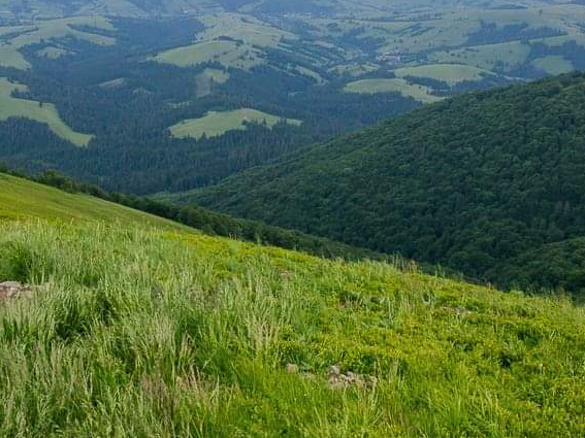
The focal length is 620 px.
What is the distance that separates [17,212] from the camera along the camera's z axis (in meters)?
37.5

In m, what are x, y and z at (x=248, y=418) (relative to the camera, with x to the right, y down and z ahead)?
(-0.48, 1.96, 6.57)

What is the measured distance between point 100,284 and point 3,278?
2.71 m

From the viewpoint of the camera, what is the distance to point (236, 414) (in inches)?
258

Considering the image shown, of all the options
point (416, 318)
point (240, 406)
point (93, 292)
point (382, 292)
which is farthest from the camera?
point (382, 292)

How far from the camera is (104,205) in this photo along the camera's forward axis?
72.6 meters

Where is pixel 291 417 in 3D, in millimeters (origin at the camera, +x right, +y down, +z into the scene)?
(-55, 1975, 6707)

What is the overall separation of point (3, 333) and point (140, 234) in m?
9.70

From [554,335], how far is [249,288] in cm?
508

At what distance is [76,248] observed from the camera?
44.2ft

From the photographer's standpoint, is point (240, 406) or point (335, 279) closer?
point (240, 406)

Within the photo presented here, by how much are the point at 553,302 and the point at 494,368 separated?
7941 mm

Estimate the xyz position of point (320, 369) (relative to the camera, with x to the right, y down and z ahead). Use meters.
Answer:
(0.30, 1.89, 8.50)

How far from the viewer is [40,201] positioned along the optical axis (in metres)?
56.8

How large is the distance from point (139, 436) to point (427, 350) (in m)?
4.95

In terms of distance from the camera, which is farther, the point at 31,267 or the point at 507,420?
the point at 31,267

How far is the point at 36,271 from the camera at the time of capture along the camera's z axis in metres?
11.7

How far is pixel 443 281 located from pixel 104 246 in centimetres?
854

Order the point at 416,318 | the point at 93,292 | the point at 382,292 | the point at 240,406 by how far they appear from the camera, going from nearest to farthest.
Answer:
the point at 240,406 < the point at 93,292 < the point at 416,318 < the point at 382,292

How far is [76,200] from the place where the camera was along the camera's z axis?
68.0 m

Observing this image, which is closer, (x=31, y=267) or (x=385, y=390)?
(x=385, y=390)

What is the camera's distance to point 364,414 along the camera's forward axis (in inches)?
270

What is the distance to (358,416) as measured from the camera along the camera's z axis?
6.82 metres
